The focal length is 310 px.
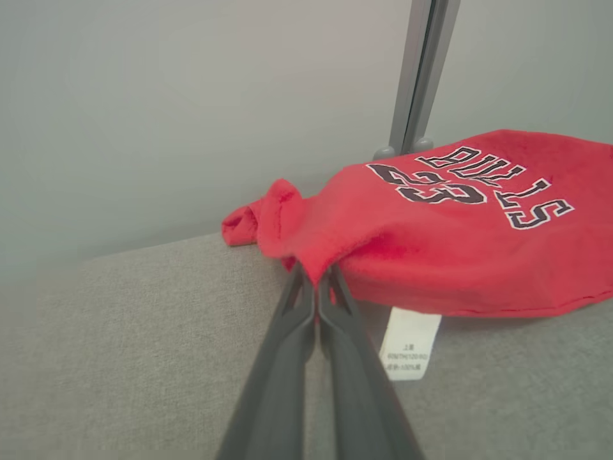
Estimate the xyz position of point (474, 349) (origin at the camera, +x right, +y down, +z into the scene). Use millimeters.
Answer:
(98, 70, 174)

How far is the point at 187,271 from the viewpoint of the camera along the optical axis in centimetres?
23.4

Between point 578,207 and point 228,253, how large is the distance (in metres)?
0.278

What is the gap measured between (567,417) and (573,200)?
17.5 cm

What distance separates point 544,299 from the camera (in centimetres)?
18.8

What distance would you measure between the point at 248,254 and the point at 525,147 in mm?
271

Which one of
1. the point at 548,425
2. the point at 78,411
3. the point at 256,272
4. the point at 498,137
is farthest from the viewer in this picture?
the point at 498,137

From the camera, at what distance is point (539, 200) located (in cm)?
24.0

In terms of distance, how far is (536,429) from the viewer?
0.142 meters

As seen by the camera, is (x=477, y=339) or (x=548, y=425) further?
(x=477, y=339)

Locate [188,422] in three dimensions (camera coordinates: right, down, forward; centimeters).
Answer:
(-6.1, 10.1, 15.9)

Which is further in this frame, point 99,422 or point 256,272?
point 256,272

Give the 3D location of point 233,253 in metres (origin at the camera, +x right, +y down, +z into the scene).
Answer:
(-0.056, 0.019, 0.243)

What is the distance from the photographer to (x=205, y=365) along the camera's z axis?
7.10 inches

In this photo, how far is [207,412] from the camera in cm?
16.2

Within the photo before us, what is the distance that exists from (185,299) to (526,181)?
290mm

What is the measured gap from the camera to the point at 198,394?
0.169 m

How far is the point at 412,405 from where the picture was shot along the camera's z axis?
156 mm

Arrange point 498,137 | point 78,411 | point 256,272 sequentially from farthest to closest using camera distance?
point 498,137 > point 256,272 > point 78,411

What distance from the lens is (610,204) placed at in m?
0.233

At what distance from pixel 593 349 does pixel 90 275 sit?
34.2 cm

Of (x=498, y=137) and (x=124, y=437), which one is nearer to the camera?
(x=124, y=437)

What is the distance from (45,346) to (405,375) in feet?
0.731
